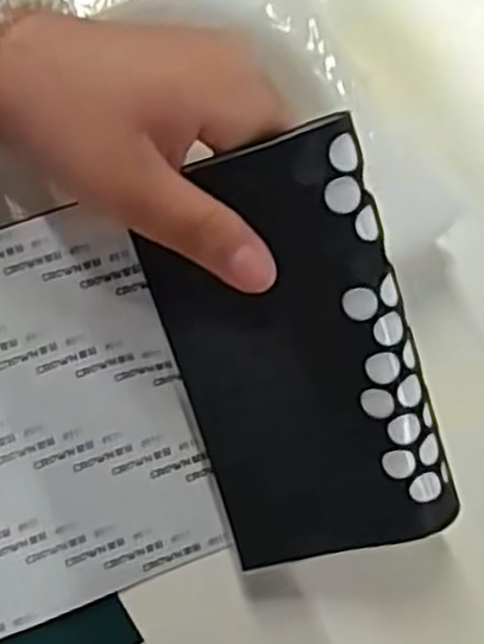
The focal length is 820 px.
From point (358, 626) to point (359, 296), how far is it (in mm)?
130

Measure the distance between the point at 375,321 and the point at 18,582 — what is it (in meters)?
0.154

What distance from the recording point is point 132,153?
241mm

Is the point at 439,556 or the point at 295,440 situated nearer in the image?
the point at 295,440

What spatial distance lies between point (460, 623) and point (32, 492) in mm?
162

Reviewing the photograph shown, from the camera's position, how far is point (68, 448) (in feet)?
0.938

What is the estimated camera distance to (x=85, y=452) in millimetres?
287

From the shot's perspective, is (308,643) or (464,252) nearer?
(308,643)

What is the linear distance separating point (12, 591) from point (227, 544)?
79 mm

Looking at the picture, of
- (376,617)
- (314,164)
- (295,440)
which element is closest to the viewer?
(314,164)

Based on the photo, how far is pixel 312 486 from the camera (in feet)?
0.890

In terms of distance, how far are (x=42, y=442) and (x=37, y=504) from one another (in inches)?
0.87

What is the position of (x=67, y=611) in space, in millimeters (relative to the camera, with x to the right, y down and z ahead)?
(-63, 104, 285)

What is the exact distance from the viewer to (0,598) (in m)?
0.281

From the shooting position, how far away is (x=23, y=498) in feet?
0.927

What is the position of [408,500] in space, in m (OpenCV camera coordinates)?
(0.053, 0.058, 0.268)

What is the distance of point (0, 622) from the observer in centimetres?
28.0

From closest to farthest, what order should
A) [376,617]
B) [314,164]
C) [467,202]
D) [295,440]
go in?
1. [314,164]
2. [295,440]
3. [376,617]
4. [467,202]

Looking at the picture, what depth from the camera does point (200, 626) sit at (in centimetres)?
29.4

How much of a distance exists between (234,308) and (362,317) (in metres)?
0.041

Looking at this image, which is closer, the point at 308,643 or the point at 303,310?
the point at 303,310

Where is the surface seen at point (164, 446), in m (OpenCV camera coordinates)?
(-0.028, 0.045, 0.294)

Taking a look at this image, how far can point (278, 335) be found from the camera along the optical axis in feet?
0.868
